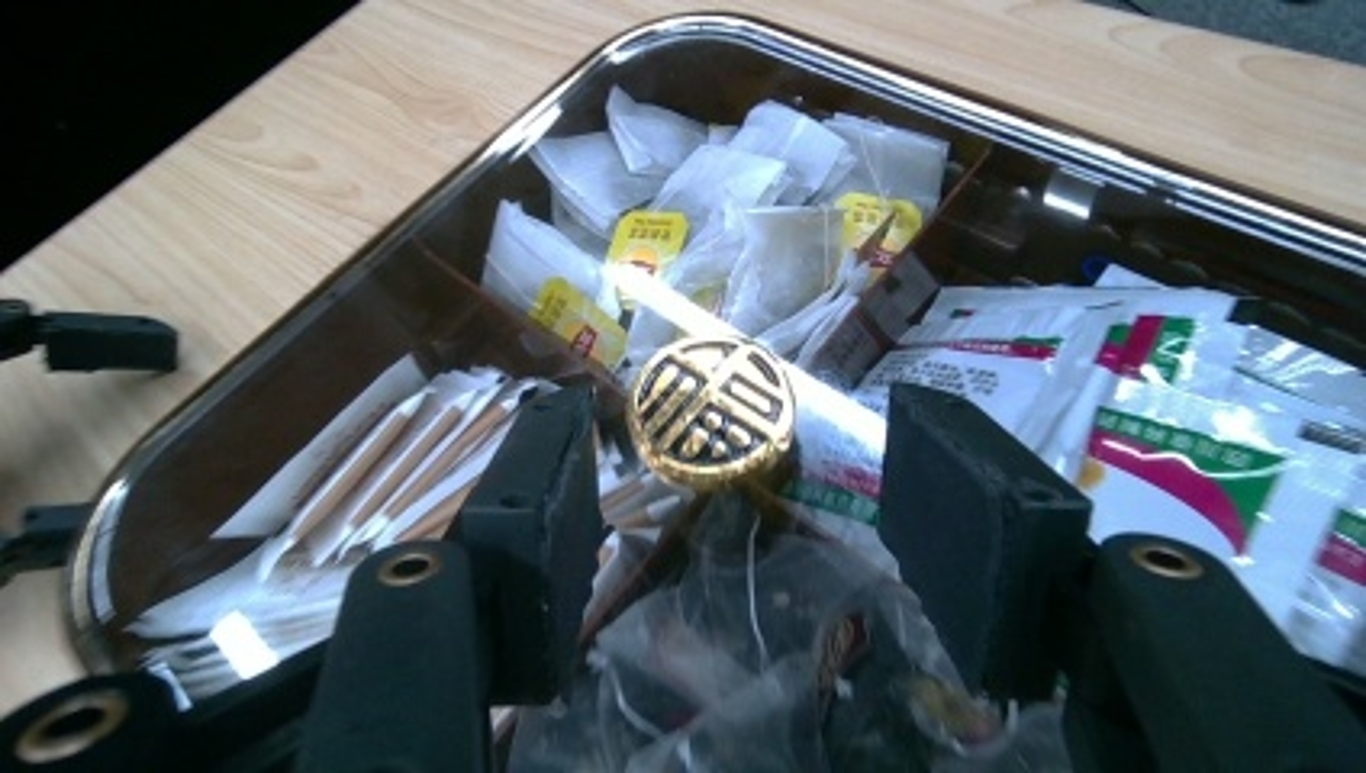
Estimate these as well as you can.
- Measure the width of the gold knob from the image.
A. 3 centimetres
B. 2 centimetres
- A.
